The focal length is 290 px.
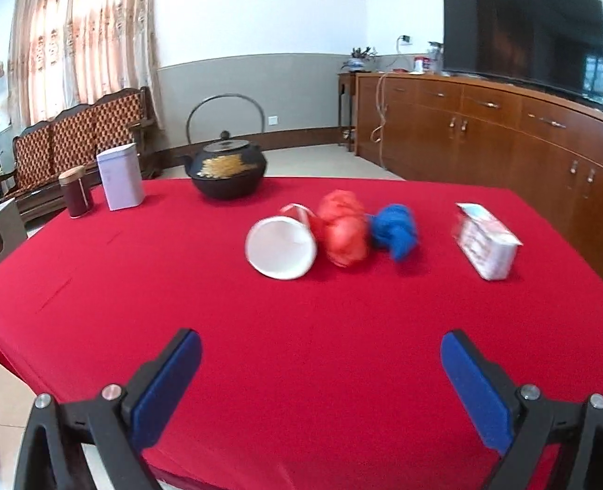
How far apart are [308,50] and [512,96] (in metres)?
2.005

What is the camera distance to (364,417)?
0.549ft

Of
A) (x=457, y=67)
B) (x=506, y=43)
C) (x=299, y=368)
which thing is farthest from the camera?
(x=457, y=67)

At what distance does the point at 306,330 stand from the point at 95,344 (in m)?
0.217

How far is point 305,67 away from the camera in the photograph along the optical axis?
2.335 metres

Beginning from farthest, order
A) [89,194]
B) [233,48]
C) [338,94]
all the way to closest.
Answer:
[338,94] > [233,48] > [89,194]

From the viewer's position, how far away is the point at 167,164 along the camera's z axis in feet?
7.878

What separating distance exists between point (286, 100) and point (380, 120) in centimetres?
101.6

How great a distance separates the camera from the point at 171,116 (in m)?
2.215

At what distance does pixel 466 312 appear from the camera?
0.785 feet

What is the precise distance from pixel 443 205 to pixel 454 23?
1764mm

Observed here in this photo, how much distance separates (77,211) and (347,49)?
2795mm

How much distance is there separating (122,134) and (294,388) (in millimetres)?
2555

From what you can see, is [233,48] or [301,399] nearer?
[301,399]

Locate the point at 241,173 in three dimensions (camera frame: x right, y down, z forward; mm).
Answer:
(-102, -119, 464)

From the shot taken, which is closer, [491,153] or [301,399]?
[301,399]

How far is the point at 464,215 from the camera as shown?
1.068 ft

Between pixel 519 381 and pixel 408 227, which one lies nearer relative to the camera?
pixel 519 381

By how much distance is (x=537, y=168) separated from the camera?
2.919 feet

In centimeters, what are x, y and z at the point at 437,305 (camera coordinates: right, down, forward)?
(13.3, 5.9, 25.3)

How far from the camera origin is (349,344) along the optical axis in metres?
0.225

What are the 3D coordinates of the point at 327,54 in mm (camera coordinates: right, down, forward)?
(225, -1844, 2308)

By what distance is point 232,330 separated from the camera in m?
0.244
